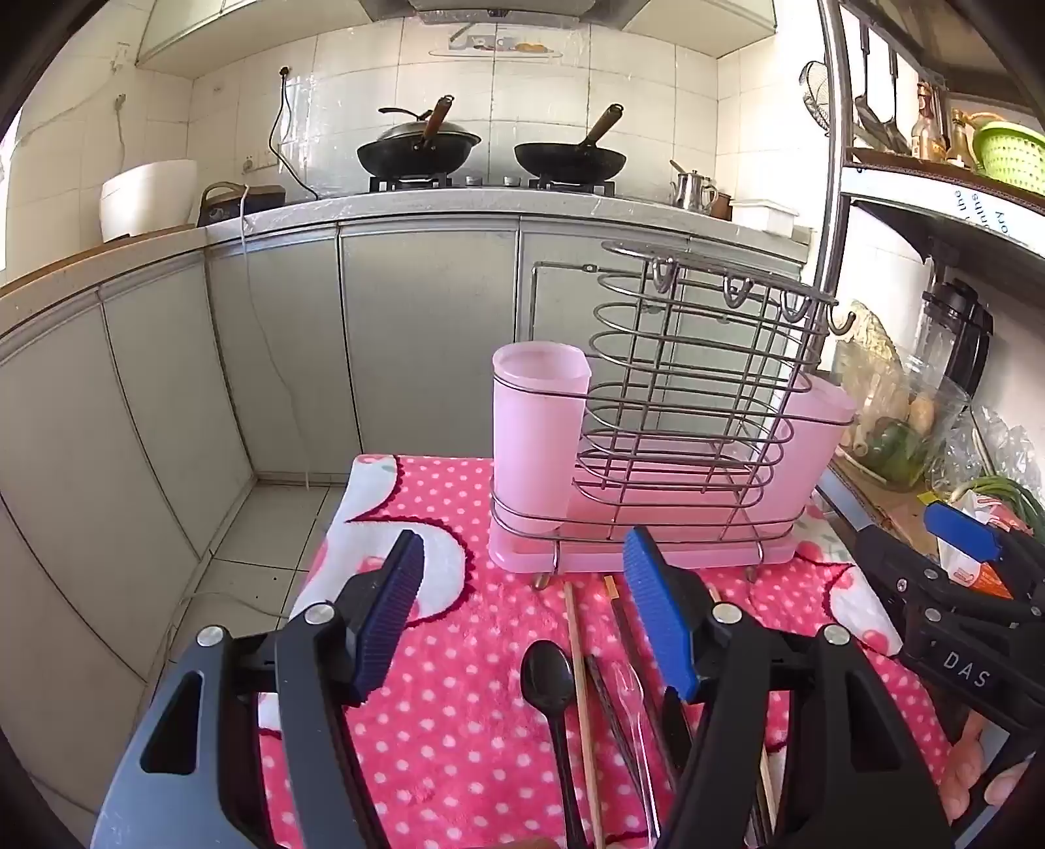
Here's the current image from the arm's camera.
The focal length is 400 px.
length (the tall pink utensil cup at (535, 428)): 13.7 cm.
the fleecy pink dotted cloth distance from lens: 17.5 cm.
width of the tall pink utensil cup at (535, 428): 5.4 cm.
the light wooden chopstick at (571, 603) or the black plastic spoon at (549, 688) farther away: The light wooden chopstick.
